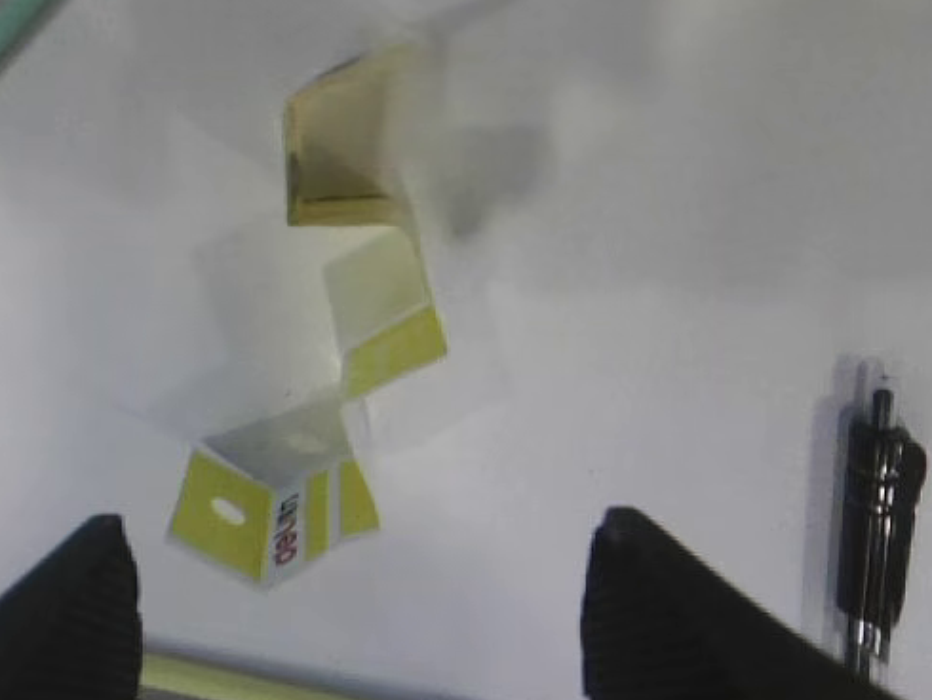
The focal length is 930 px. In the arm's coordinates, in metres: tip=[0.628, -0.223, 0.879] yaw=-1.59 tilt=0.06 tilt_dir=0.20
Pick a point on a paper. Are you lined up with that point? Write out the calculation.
Paper: pixel (343, 322)
Spot straight below the gripper: (352, 378)
Offset right in the picture ≈ -0.002 m
Offset up in the picture ≈ 0.001 m
Picture right, in the arm's axes = (cos(yaw), sin(yaw)) = (cos(-1.59), sin(-1.59)) = (-0.019, -1.000)
Picture up, in the arm's axes = (-sin(yaw), cos(yaw)) = (1.000, -0.019)
Move = offset right × picture right + offset up × picture up = -0.002 × (-0.019, -1.000) + 0.001 × (1.000, -0.019) = (0.001, 0.002) m
Target = tip + move = (0.628, -0.223) + (0.001, 0.002) = (0.629, -0.221) m
Distance to move = √(0.001² + 0.002²) = 0.002 m
Lined up (within 0.02 m)? 0.002 < 0.02, so yes
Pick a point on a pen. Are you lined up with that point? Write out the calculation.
Pen: pixel (873, 514)
Spot straight below the gripper: (352, 378)
Offset right in the picture ≈ 0.112 m
Offset up in the picture ≈ -0.038 m
Picture right, in the arm's axes = (cos(yaw), sin(yaw)) = (cos(-1.59), sin(-1.59)) = (-0.019, -1.000)
Picture up, in the arm's axes = (-sin(yaw), cos(yaw)) = (1.000, -0.019)
Move = offset right × picture right + offset up × picture up = 0.112 × (-0.019, -1.000) + (-0.038) × (1.000, -0.019) = (-0.040, -0.111) m
Target = tip + move = (0.628, -0.223) + (-0.040, -0.111) = (0.588, -0.334) m
Distance to move = √((-0.040)² + (-0.111)²) = 0.118 m
Lined up (within 0.02 m)? 0.118 ≥ 0.02, so no
